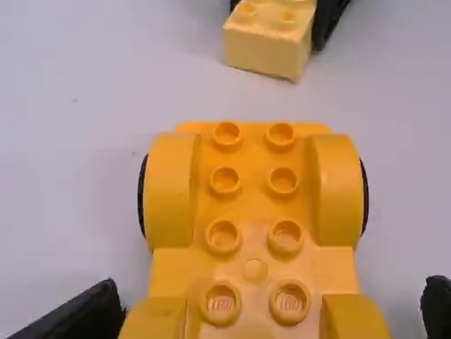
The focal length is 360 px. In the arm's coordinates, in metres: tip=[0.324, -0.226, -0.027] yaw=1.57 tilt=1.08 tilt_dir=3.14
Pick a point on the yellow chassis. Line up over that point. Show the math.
Yellow chassis: at (255, 237)
Spot straight below the gripper: (273, 297)
Error right in the image ≈ -0.004 m
Error up in the image ≈ 0.012 m
Image right, in the arm's axes = (cos(yaw), sin(yaw)) = (cos(1.57), sin(1.57)) = (0.001, 1.000)
Image up, in the arm's axes = (-sin(yaw), cos(yaw)) = (-1.000, 0.001)
Move = error right × image right + error up × image up = -0.004 × (0.001, 1.000) + 0.012 × (-1.000, 0.001) = (-0.012, -0.004) m
Target = tip + move = (0.324, -0.226) + (-0.012, -0.004) = (0.312, -0.230) m
Length of the move = √((-0.012)² + (-0.004)²) = 0.013 m
Already lined up (within 0.02 m)? 0.013 < 0.02, so yes
